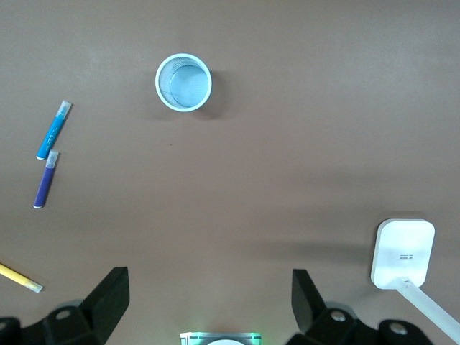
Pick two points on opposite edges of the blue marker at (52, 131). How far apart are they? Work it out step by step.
True size: about 13.2 cm
Edge pixels: (39, 159), (68, 102)
Size in pixels = sqrt((68 - 39)^2 + (159 - 102)^2) = 64 px
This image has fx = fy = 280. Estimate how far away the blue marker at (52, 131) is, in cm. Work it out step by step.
Distance from the camera = focal length * true size / size in pixels = 280 * 13.2 / 64 = 57.8 cm
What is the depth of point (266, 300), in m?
0.655
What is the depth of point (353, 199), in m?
0.599
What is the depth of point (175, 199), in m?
0.594
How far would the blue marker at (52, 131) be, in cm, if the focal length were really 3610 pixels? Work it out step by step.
Distance from the camera = focal length * true size / size in pixels = 3610 * 13.2 / 64 = 744.6 cm
